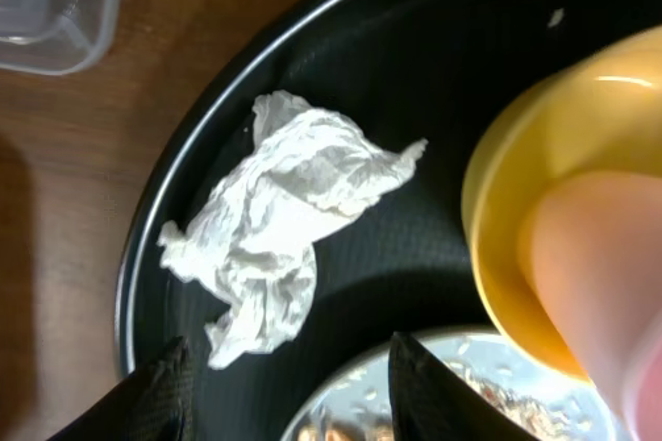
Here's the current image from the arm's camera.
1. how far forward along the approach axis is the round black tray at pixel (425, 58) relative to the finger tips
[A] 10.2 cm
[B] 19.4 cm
A
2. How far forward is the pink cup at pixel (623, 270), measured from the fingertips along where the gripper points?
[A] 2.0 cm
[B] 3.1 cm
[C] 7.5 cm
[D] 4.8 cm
A
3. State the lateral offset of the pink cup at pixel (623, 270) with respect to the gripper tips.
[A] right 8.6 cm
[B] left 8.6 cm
A
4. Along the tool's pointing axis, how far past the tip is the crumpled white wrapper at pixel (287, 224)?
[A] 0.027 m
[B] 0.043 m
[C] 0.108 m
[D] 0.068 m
D
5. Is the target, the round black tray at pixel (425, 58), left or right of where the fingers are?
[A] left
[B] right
B
